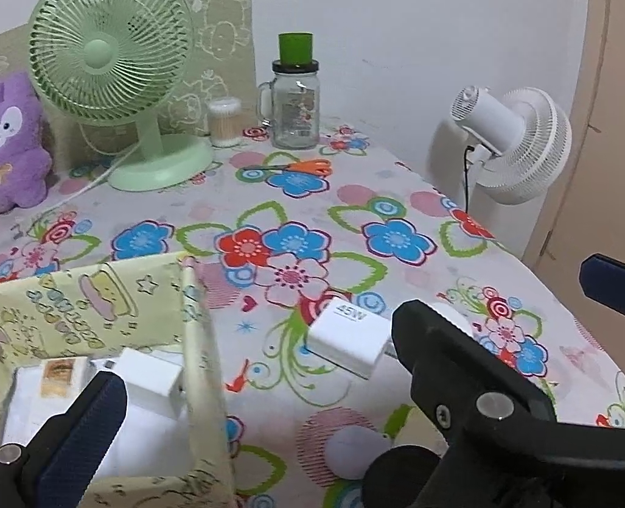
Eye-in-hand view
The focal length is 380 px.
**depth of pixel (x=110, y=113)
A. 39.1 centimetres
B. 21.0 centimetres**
A

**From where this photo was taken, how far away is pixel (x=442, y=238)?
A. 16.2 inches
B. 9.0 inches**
A

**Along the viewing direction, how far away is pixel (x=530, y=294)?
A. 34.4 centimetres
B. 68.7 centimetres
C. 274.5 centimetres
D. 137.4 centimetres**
A

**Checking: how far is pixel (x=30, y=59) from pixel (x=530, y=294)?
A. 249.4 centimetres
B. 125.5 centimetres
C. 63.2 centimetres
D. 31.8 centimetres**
C

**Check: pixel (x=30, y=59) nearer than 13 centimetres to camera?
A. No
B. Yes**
A

